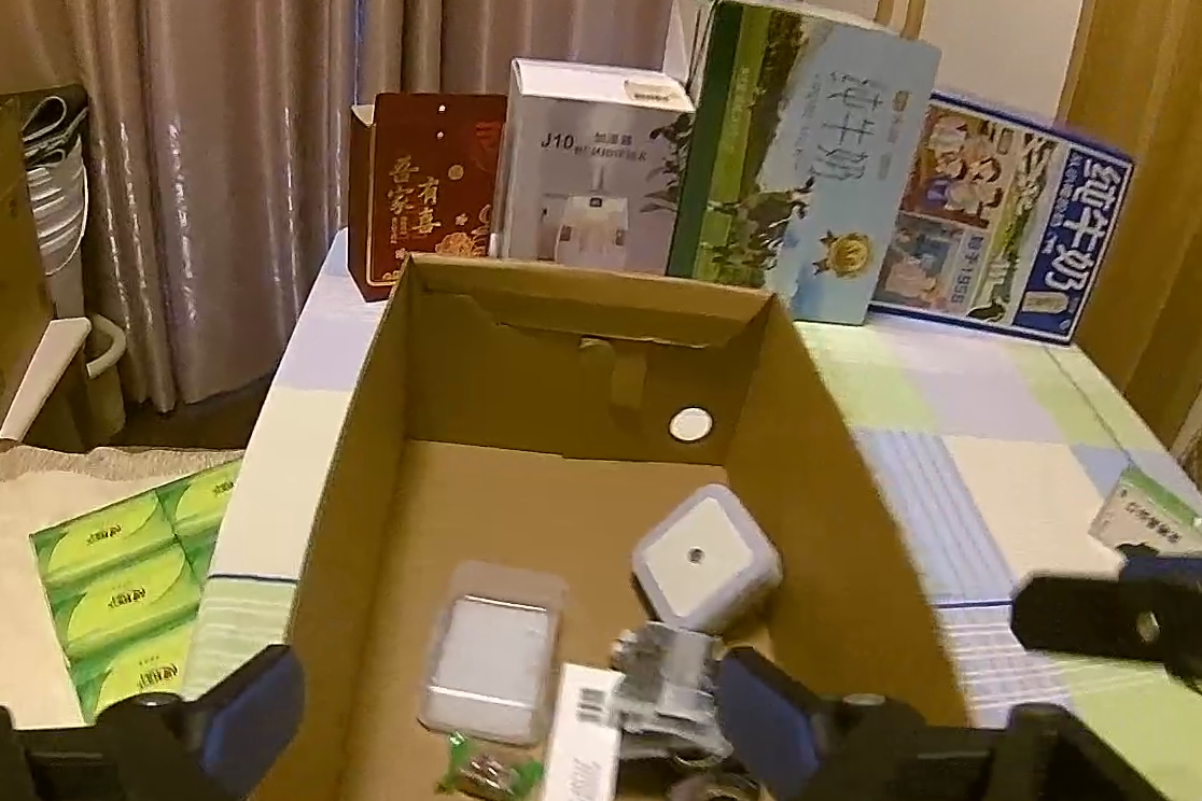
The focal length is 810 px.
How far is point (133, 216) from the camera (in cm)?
144.4
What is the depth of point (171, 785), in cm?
7.6
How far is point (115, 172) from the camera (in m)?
1.387
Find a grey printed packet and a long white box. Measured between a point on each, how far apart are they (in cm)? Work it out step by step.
Grey printed packet: pixel (669, 691), depth: about 31.3 cm
Long white box: pixel (583, 777), depth: about 29.3 cm
Gap across the image: about 4.6 cm
Depth gap = 31.3 - 29.3 = 2.0 cm
Distance = sqrt(gap across the image^2 + depth gap^2) = sqrt(4.6^2 + 2.0^2) = 5.0 cm
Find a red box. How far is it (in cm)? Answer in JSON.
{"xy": [427, 185], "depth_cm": 59.9}
